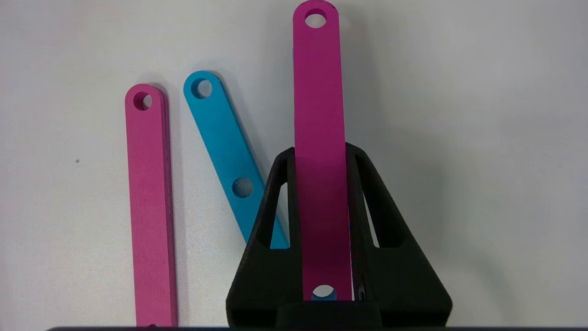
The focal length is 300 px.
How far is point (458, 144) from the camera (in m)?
0.144
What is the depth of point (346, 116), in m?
0.146
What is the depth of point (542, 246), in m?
0.142
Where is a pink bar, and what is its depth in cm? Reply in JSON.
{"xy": [319, 123], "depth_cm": 12.3}
